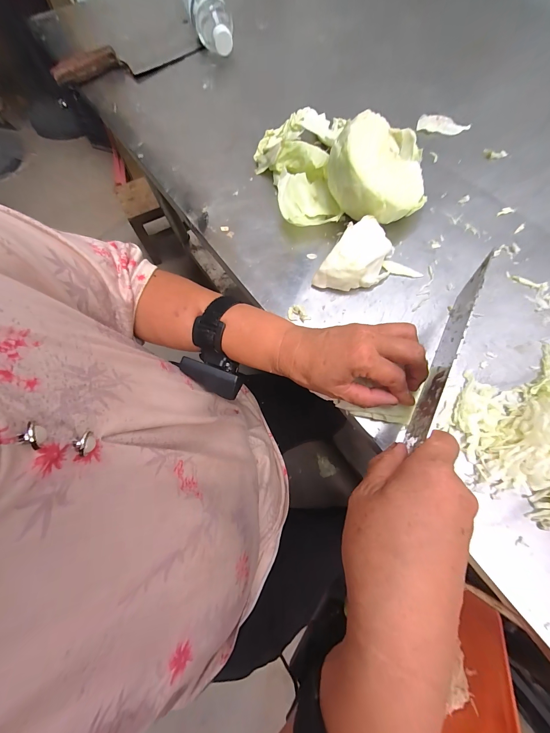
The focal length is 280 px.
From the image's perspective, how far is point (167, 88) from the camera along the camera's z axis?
0.53m

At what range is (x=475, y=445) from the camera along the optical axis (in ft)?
0.91

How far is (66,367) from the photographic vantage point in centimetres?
18.5

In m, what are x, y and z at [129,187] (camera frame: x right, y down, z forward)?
(-0.575, -0.709, 1.111)

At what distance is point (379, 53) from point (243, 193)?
506 mm

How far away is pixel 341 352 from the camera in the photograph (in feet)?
0.80

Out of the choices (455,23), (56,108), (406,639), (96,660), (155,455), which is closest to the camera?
(406,639)

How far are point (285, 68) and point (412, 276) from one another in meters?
0.60

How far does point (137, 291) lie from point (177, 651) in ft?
1.02

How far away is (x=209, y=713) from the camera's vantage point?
0.36m

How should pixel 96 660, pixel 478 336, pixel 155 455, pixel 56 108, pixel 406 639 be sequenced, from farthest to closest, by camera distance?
pixel 56 108
pixel 478 336
pixel 155 455
pixel 96 660
pixel 406 639

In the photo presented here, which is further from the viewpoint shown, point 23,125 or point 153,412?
point 23,125

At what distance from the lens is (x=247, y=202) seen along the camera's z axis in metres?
0.40

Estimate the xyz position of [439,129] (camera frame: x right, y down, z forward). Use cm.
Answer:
(26.7, -38.5, 45.5)

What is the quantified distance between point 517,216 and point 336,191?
0.26 metres

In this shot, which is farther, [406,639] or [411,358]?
[411,358]

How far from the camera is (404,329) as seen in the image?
0.836 ft

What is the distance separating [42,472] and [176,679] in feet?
0.59

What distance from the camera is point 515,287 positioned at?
34.5cm

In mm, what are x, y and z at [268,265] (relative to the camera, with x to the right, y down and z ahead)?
(-8, -131, 362)

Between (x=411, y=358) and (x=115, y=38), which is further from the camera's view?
(x=115, y=38)

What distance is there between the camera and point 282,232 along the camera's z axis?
0.38 m

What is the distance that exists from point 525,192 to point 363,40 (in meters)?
0.49
